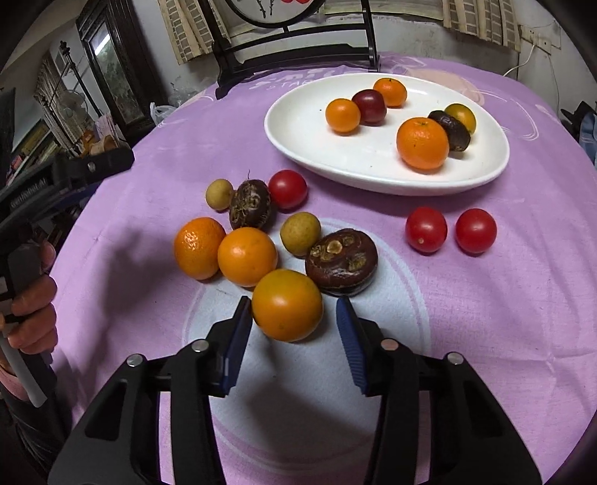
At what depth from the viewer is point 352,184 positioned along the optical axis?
149 mm

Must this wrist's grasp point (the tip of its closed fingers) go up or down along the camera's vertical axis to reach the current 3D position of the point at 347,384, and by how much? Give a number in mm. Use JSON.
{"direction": "down", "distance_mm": 39}

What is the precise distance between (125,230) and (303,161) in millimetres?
232

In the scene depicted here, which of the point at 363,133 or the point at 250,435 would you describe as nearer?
the point at 250,435

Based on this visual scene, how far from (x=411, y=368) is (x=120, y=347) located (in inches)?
8.36

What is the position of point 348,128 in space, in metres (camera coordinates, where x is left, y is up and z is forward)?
(-0.052, 0.113, 0.202)

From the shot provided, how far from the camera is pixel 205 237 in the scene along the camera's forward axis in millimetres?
140

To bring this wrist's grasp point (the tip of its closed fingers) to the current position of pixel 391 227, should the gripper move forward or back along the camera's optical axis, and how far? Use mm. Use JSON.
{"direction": "forward", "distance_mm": 20}

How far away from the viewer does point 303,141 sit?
0.22m

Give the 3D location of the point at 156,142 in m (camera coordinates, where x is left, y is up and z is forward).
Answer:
(0.264, 0.193, 0.347)

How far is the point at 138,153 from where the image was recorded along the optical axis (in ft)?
1.13

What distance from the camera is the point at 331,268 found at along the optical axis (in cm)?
12.1

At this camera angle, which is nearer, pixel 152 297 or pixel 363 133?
pixel 152 297

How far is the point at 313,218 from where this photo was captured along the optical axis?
0.14 m

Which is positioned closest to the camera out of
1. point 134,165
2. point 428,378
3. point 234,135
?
point 428,378

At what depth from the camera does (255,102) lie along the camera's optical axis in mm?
329

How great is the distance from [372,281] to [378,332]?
0.05m

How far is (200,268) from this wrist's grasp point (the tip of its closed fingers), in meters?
0.07

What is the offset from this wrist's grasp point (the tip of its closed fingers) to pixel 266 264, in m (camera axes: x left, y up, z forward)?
(0.018, 0.025, 0.002)

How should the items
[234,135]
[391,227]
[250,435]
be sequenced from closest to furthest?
1. [250,435]
2. [391,227]
3. [234,135]

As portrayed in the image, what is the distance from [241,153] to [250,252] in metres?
0.16

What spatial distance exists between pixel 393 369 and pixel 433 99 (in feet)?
1.05

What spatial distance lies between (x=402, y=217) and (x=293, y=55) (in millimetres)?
451

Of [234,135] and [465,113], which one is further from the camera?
[234,135]

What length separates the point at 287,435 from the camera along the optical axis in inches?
3.62

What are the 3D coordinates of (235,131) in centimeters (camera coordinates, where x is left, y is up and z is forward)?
(8.3, 15.5, 28.4)

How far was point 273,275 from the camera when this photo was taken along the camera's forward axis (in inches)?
4.62
